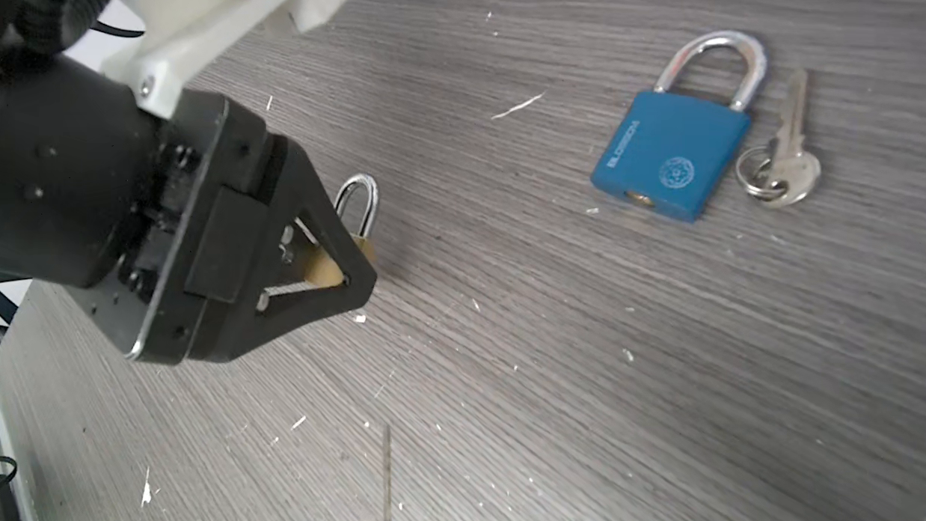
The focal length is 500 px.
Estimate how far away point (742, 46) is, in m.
0.171
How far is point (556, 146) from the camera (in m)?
0.210
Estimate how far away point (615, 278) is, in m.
0.181
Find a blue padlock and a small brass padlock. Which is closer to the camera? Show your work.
Blue padlock: at (663, 162), depth ≈ 16.9 cm
Small brass padlock: at (319, 268), depth ≈ 20.8 cm
Depths: 16.9 < 20.8
Answer: blue padlock
